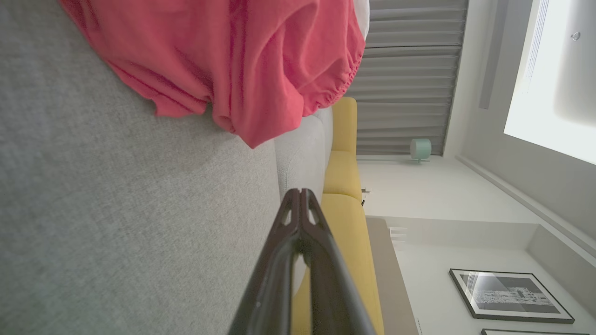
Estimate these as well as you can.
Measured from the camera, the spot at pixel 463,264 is 1.78 meters away.
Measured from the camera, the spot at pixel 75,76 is 0.09 meters away.
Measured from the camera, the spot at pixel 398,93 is 3.34 meters away.
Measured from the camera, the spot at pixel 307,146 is 0.93 meters away.
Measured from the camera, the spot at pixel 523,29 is 2.28 meters away.
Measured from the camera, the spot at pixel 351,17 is 0.15 meters away.
